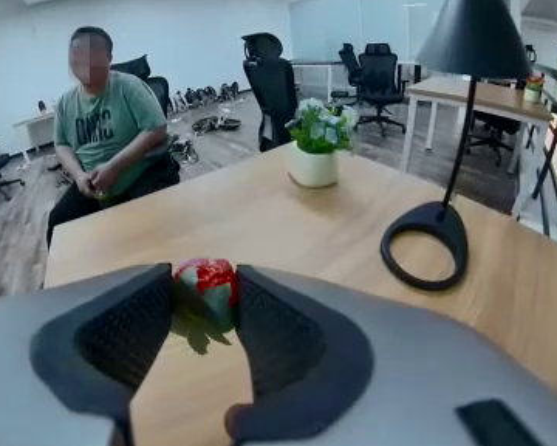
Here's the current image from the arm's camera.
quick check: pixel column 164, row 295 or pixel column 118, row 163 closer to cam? Pixel column 164, row 295.
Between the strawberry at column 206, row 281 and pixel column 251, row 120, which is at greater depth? Pixel column 251, row 120.
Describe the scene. A gripper holds a red, strawberry-like object with green leaves above a light wooden table. A potted plant with pale flowers and a dark lamp stand on the table. Behind it are a seated person in a green T-shirt, black office chairs and other desks.
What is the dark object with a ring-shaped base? It is a desk lamp.
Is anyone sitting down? Yes, one person is seated.
